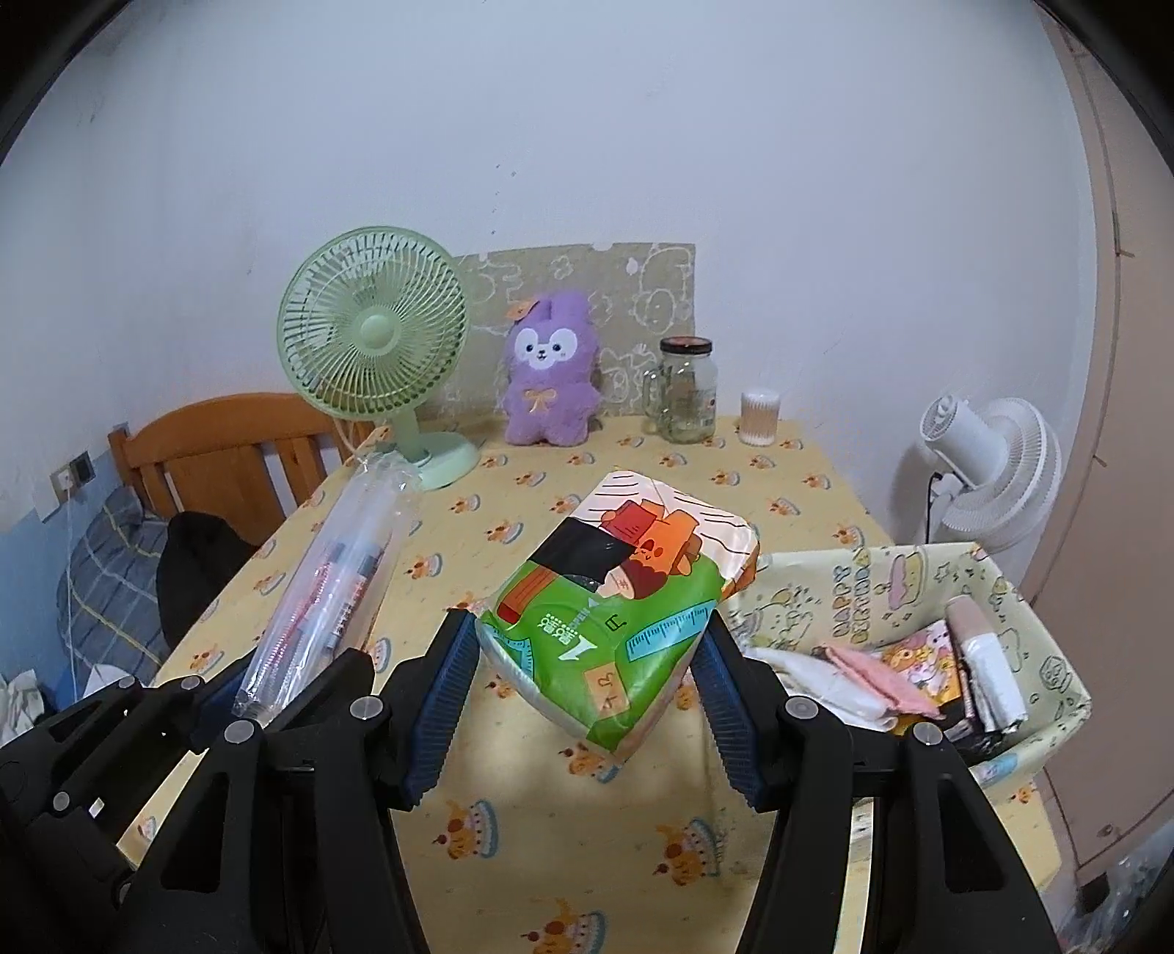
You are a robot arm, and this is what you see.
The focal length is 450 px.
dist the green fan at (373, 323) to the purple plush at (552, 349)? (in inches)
10.6 in
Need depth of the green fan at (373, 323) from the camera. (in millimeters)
397 mm
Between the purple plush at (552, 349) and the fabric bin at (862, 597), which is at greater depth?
The purple plush
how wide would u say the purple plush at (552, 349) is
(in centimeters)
11.9 cm
